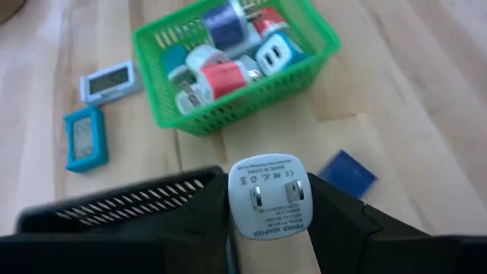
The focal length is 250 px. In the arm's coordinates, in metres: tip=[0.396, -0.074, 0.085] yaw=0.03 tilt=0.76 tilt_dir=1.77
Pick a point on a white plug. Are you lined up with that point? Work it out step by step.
White plug: pixel (269, 186)
Spot straight below the gripper: (268, 182)
Gap right in the picture: about 0.002 m
Gap up in the picture: about -0.007 m
Picture right, in the arm's axes = (cos(yaw), sin(yaw)) = (cos(0.03), sin(0.03)) = (1.000, 0.030)
Picture up, in the arm's axes = (-sin(yaw), cos(yaw)) = (-0.030, 1.000)
Move = gap right * picture right + gap up * picture up = 0.002 * (1.000, 0.030) + (-0.007) * (-0.030, 1.000) = (0.002, -0.007) m
Goal = tip + move = (0.396, -0.074) + (0.002, -0.007) = (0.398, -0.081) m
Length of the move = sqrt(0.002^2 + (-0.007)^2) = 0.007 m
Lined up (within 0.02 m)? 0.007 < 0.02, so yes
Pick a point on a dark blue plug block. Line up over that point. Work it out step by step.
Dark blue plug block: pixel (344, 173)
Spot straight below the gripper: (268, 182)
Gap right in the picture: about 0.051 m
Gap up in the picture: about 0.022 m
Picture right, in the arm's axes = (cos(yaw), sin(yaw)) = (cos(0.03), sin(0.03)) = (1.000, 0.030)
Picture up, in the arm's axes = (-sin(yaw), cos(yaw)) = (-0.030, 1.000)
Move = gap right * picture right + gap up * picture up = 0.051 * (1.000, 0.030) + 0.022 * (-0.030, 1.000) = (0.050, 0.024) m
Goal = tip + move = (0.396, -0.074) + (0.050, 0.024) = (0.446, -0.050) m
Length of the move = sqrt(0.050^2 + 0.024^2) = 0.055 m
Lined up already (within 0.02 m)? 0.055 >= 0.02, so no
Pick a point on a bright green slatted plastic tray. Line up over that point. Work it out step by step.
Bright green slatted plastic tray: pixel (178, 27)
Spot straight below the gripper: (268, 182)
Gap right in the picture: about -0.084 m
Gap up in the picture: about 0.162 m
Picture right, in the arm's axes = (cos(yaw), sin(yaw)) = (cos(0.03), sin(0.03)) = (1.000, 0.030)
Picture up, in the arm's axes = (-sin(yaw), cos(yaw)) = (-0.030, 1.000)
Move = gap right * picture right + gap up * picture up = -0.084 * (1.000, 0.030) + 0.162 * (-0.030, 1.000) = (-0.089, 0.159) m
Goal = tip + move = (0.396, -0.074) + (-0.089, 0.159) = (0.307, 0.085) m
Length of the move = sqrt((-0.089)^2 + 0.159^2) = 0.182 m
Lined up already (within 0.02 m)? 0.182 >= 0.02, so no
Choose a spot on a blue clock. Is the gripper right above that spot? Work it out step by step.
Blue clock: pixel (85, 124)
Spot straight below the gripper: (268, 182)
Gap right in the picture: about -0.188 m
Gap up in the picture: about 0.084 m
Picture right, in the arm's axes = (cos(yaw), sin(yaw)) = (cos(0.03), sin(0.03)) = (1.000, 0.030)
Picture up, in the arm's axes = (-sin(yaw), cos(yaw)) = (-0.030, 1.000)
Move = gap right * picture right + gap up * picture up = -0.188 * (1.000, 0.030) + 0.084 * (-0.030, 1.000) = (-0.191, 0.078) m
Goal = tip + move = (0.396, -0.074) + (-0.191, 0.078) = (0.205, 0.004) m
Length of the move = sqrt((-0.191)^2 + 0.078^2) = 0.206 m
Lined up (within 0.02 m)? 0.206 >= 0.02, so no
